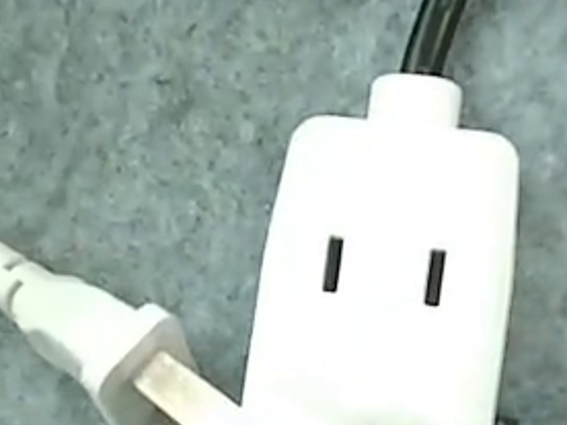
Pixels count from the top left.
[INFO] foreground pick, the point at (263, 243) vs the point at (315, 237): The point at (315, 237)
[INFO] measured depth of the point at (321, 83): 13.4 cm
[INFO] camera range to the point at (500, 46): 12.7 cm
[INFO] the point at (255, 52) depth estimate: 13.7 cm
[INFO] measured distance the point at (263, 243) to the point at (520, 411): 4.3 cm
[INFO] estimated depth of the point at (227, 263): 13.5 cm
[INFO] the point at (520, 411) z distance from camera: 12.1 cm
